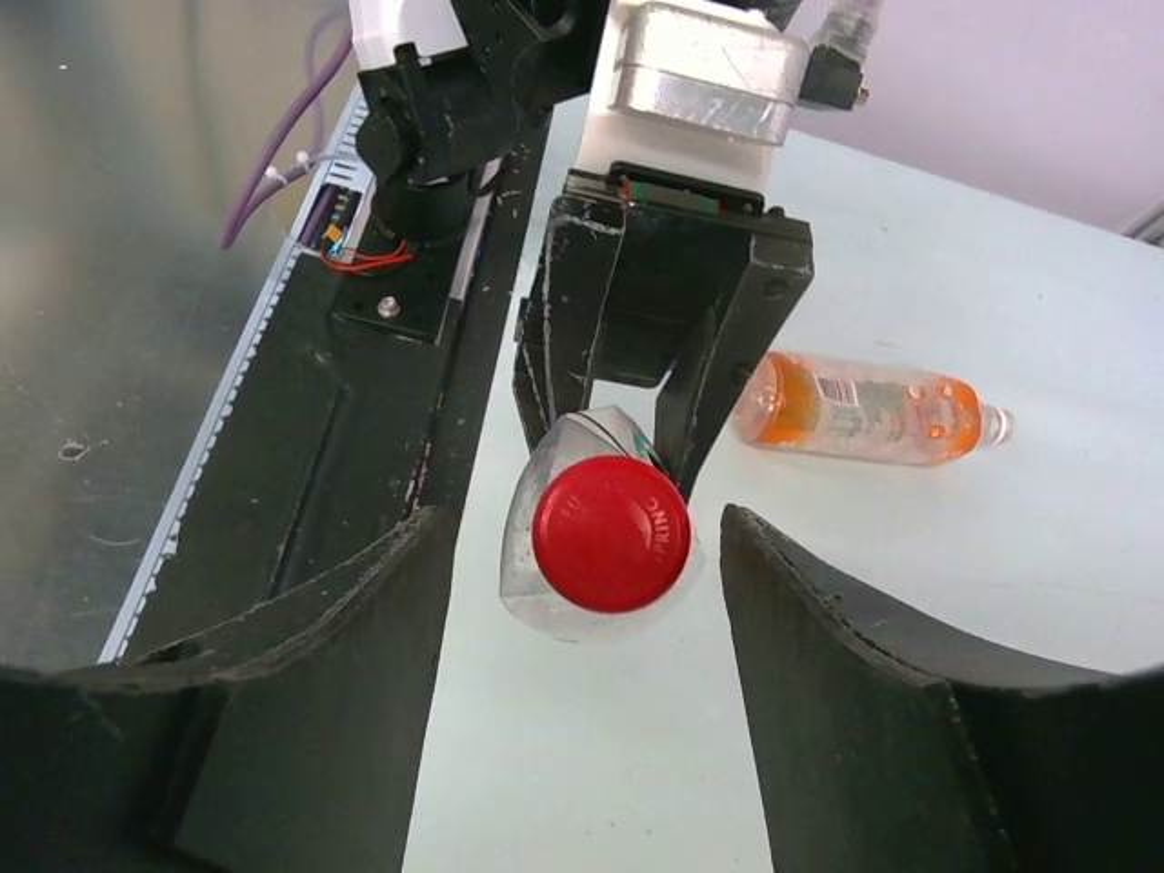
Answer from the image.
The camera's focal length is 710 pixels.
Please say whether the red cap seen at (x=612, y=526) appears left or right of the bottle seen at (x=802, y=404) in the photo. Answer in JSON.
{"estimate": "left"}
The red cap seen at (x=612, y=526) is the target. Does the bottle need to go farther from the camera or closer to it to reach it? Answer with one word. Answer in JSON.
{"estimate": "closer"}
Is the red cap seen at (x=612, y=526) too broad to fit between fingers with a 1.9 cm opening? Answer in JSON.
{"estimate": true}
